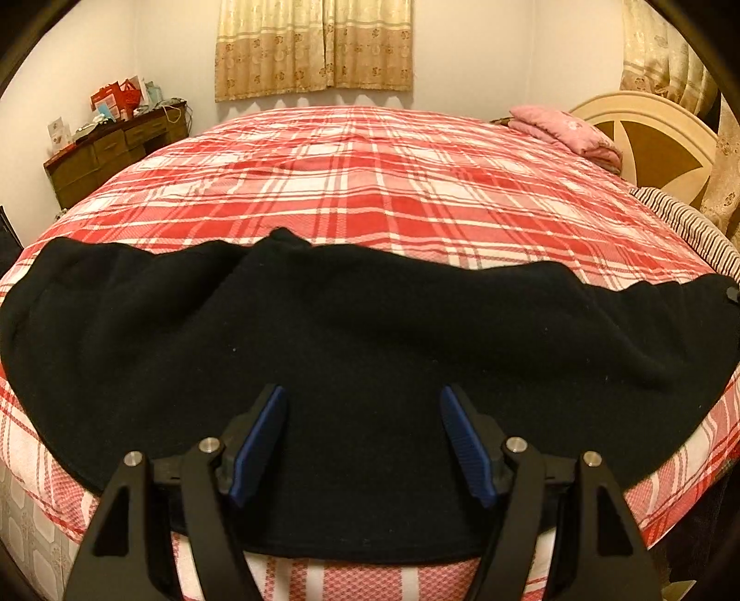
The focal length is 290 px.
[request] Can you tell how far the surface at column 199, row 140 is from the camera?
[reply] 44.1 cm
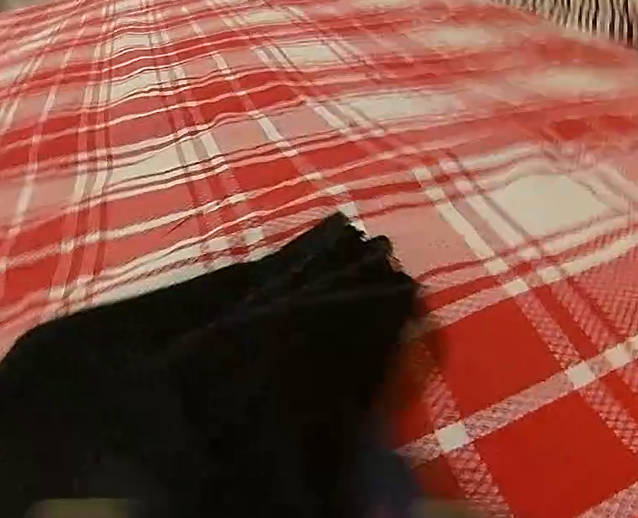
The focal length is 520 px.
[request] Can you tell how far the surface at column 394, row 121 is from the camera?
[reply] 30.5 cm
